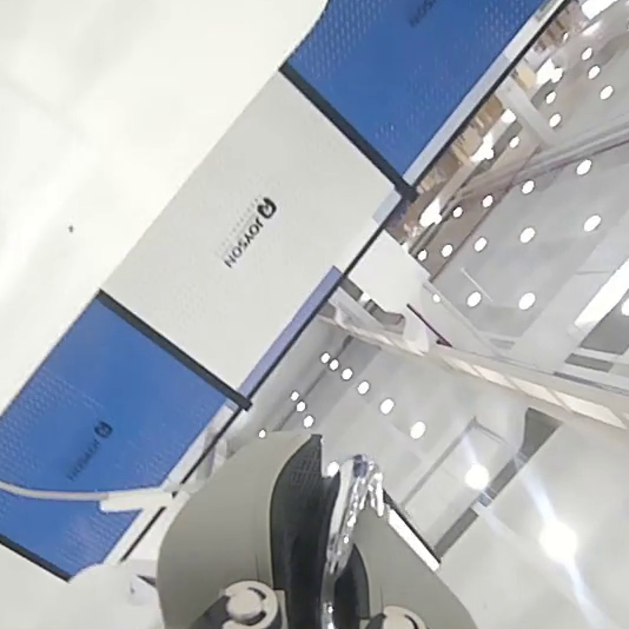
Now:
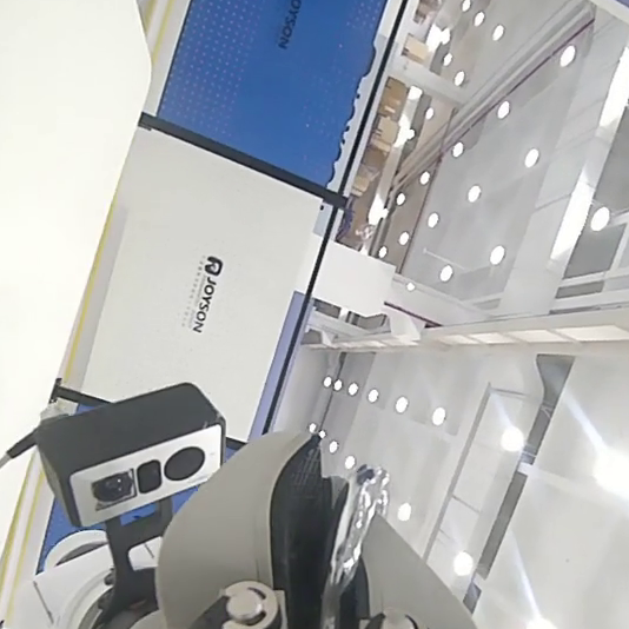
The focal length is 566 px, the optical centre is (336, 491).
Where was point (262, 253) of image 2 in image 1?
[316, 215]
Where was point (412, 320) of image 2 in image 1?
[427, 331]
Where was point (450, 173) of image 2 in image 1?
[512, 206]
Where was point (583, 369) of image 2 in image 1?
[565, 437]
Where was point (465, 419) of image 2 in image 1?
[441, 442]
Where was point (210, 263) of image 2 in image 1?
[264, 204]
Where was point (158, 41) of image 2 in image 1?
out of view
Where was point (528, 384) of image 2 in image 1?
[510, 432]
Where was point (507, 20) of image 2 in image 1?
[618, 84]
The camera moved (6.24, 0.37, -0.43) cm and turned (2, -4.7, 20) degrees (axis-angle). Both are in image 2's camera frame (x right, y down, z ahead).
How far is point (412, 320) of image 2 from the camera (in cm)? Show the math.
In image 1: (427, 331)
Lens distortion: small
Without the rotation = (427, 331) rotated by (-2, 4.7, -20) degrees = (416, 320)
Shift in x = 416 − 412 = 4 px, too small to triangulate
Depth ≈ 811.8 cm
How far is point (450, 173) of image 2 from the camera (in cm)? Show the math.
In image 1: (512, 206)
Lens distortion: small
Without the rotation = (512, 206) rotated by (-2, 4.7, -20) degrees = (453, 173)
Shift in x = 453 − 450 = 3 px, too small to triangulate
Depth ≈ 818.2 cm
